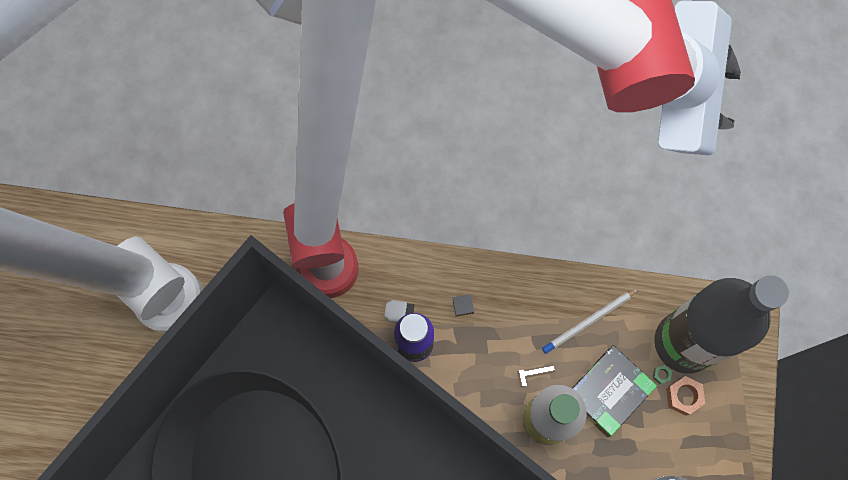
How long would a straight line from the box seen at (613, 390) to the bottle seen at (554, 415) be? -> 0.156 meters.
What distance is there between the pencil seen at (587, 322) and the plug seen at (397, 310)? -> 0.228 meters.
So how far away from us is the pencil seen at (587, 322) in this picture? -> 1.166 meters.
